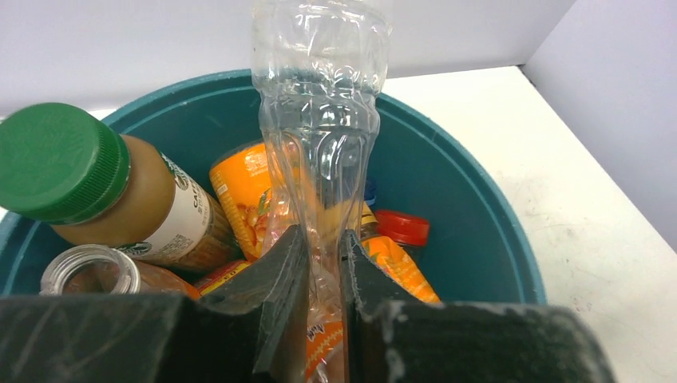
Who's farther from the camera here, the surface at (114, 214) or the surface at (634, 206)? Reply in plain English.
The surface at (634, 206) is deeper.
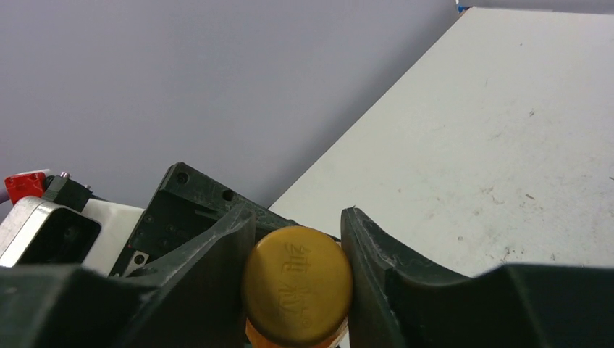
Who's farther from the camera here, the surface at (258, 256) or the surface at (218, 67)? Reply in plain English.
The surface at (218, 67) is deeper.
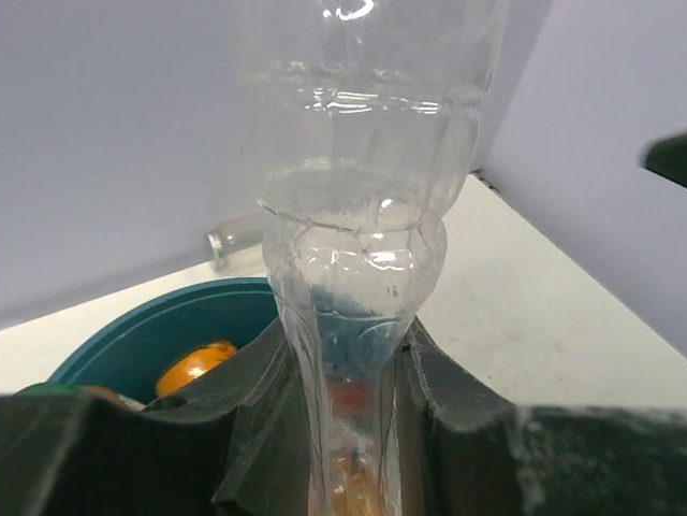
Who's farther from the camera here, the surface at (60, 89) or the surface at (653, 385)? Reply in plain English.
The surface at (653, 385) is deeper.
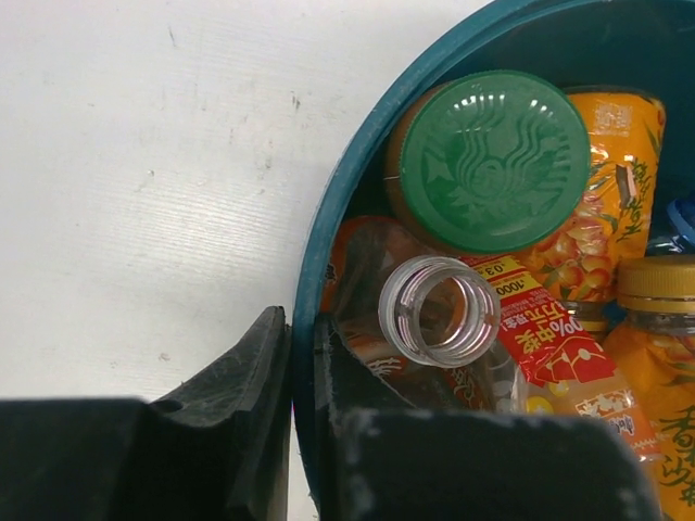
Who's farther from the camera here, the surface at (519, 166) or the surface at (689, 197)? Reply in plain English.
The surface at (689, 197) is deeper.
